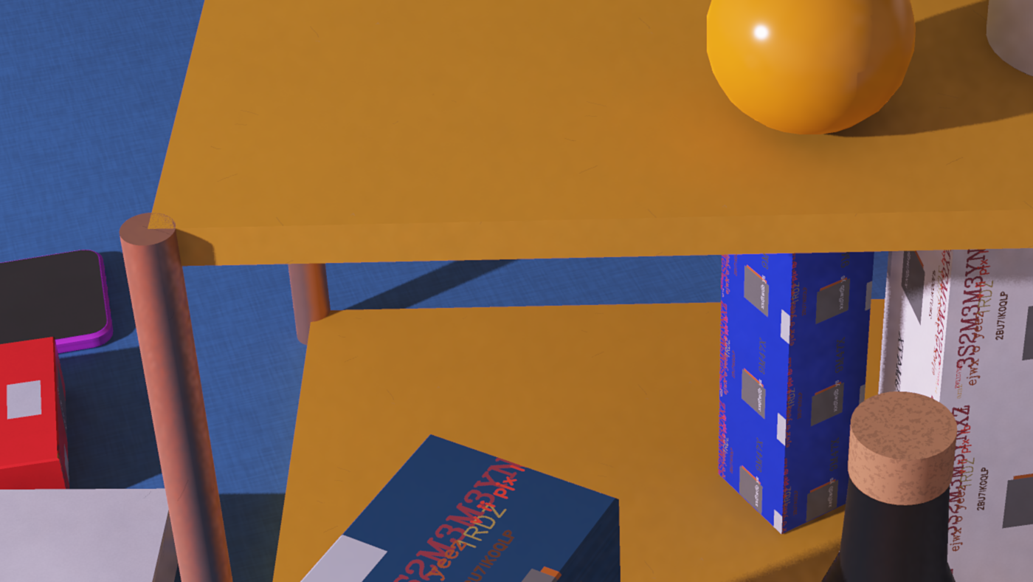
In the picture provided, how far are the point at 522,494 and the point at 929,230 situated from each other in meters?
0.14

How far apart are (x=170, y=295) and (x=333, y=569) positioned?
0.350 ft

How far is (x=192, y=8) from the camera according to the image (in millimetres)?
1321

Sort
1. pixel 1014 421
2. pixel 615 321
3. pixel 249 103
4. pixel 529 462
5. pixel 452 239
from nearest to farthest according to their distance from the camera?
pixel 452 239 → pixel 249 103 → pixel 1014 421 → pixel 529 462 → pixel 615 321

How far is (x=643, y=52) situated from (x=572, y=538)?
7.27 inches

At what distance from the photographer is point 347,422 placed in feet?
3.29

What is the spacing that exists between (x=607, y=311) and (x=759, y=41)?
387 millimetres

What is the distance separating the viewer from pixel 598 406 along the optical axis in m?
1.00

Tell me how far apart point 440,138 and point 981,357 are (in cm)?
21.4

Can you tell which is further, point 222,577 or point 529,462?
point 529,462

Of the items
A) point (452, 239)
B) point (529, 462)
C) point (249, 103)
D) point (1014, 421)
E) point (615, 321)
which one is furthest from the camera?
point (615, 321)

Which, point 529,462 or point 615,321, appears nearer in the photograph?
point 529,462

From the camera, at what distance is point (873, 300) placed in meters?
1.06

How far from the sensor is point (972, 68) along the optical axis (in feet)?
2.43

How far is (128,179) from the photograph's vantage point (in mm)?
1185

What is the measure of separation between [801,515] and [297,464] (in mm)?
214

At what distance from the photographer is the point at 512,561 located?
643 mm

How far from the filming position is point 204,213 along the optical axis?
694mm

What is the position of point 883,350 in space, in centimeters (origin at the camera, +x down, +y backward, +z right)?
(2.3, -87.9, 14.0)

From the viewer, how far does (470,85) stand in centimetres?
74.6

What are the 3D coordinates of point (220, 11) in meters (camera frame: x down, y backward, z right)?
(-0.096, -0.790, -0.101)

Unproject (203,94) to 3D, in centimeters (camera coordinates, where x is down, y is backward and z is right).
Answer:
(-6.3, -74.8, -10.1)
